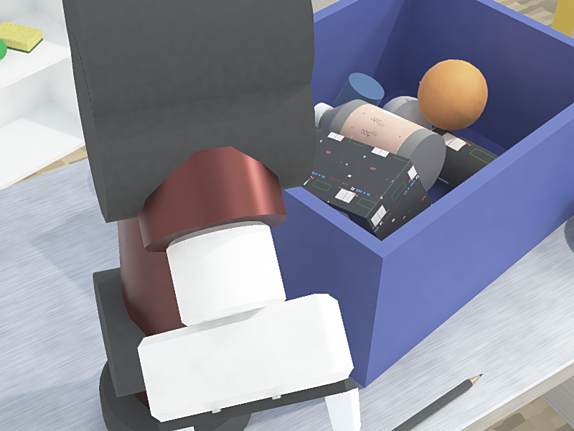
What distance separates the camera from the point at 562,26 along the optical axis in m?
2.55

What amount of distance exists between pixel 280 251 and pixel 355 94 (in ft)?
0.74

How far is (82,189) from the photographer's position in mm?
1089

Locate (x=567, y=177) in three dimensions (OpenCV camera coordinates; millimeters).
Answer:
(291, -39, 1007)

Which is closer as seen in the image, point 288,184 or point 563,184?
point 288,184

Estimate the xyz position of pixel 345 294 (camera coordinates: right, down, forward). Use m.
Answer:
(0.051, 0.069, 0.848)

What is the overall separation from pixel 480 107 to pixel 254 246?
24.42 inches

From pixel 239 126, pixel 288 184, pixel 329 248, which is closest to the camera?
pixel 239 126

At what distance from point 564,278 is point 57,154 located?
5.807ft

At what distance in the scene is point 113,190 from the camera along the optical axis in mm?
491

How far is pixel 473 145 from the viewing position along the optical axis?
1.07 metres

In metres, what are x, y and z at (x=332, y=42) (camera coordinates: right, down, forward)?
(0.051, -0.194, 1.086)

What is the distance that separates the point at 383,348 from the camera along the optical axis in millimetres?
880

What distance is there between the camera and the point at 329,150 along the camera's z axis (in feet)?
3.00

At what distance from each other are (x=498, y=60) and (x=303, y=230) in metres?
0.39

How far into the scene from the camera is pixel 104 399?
838 millimetres

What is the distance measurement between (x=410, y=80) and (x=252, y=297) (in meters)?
0.78

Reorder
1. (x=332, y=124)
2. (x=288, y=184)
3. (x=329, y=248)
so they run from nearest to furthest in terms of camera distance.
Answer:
1. (x=288, y=184)
2. (x=329, y=248)
3. (x=332, y=124)

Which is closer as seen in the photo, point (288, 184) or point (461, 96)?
point (288, 184)

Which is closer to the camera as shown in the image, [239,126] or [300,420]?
[239,126]

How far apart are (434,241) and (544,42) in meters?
0.33

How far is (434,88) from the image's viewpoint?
1053 mm

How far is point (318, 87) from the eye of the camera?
1112 mm
